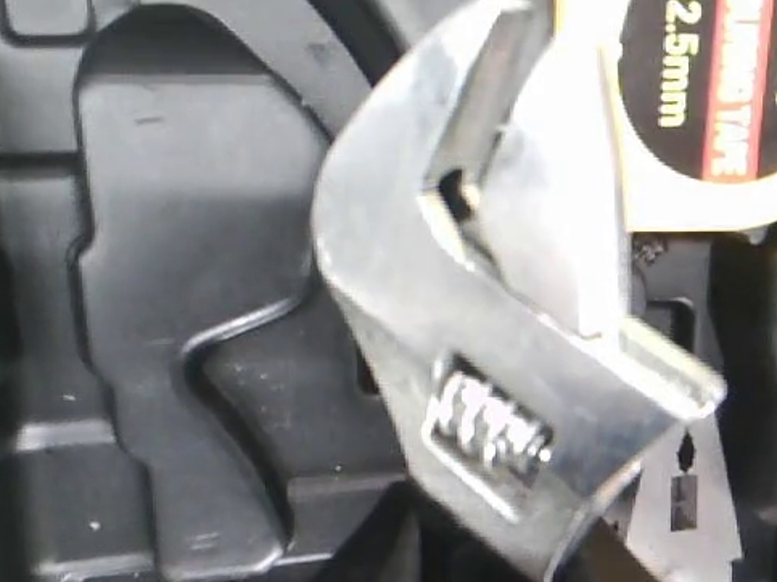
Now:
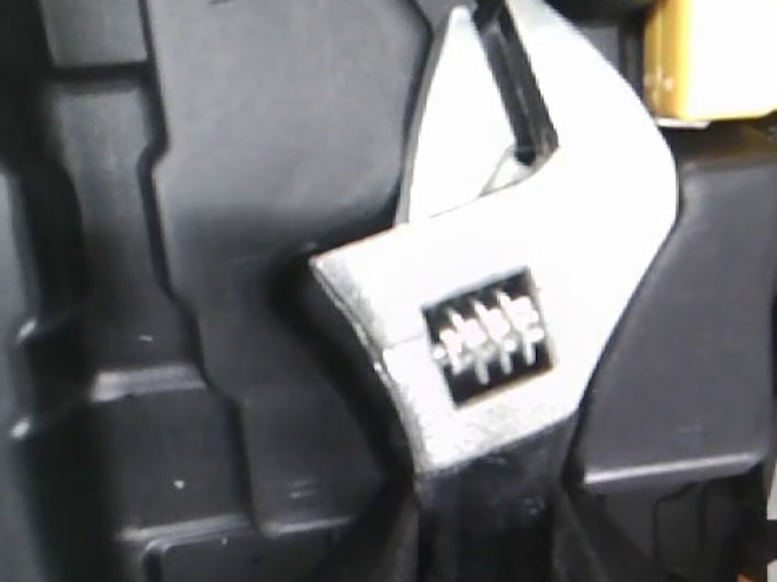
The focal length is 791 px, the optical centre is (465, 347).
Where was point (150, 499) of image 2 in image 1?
[67, 537]
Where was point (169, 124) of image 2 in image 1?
[96, 220]
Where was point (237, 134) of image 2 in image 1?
[156, 233]
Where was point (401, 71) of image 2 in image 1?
[306, 186]
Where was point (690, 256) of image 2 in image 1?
hidden
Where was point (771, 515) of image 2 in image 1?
hidden
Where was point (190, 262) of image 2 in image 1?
[109, 341]
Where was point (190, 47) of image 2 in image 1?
[117, 157]
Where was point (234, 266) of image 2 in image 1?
[149, 346]
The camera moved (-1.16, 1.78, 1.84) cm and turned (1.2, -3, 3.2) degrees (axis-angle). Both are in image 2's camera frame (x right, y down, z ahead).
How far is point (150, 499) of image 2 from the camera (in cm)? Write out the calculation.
In image 1: (67, 537)
Lens distortion: small
Corrected for the turn = (67, 537) rotated by (-1.2, 3, -3.2) degrees = (127, 570)
Disparity in y = 570 − 499 = 71 px
Pixels from centre = 570 − 347 = 223 px
Depth = (focal length × move down − pixels from centre × move ahead) / disparity = (791 × 1.78 − 223 × 1.84) / 71 = (1407.98 − 410.32) / 71 = 997.66 / 71 = 14.1 cm
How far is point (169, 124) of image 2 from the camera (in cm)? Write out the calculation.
In image 1: (96, 220)
Lens distortion: small
Corrected for the turn = (96, 220) rotated by (-1.2, 3, -3.2) degrees = (140, 259)
Disparity in y = 259 − 124 = 135 px
Pixels from centre = 259 − 347 = -88 px
Depth = (focal length × move down − pixels from centre × move ahead) / disparity = (791 × 1.78 − (-88) × 1.84) / 135 = (1407.98 − (-161.92)) / 135 = 1569.9 / 135 = 11.6 cm
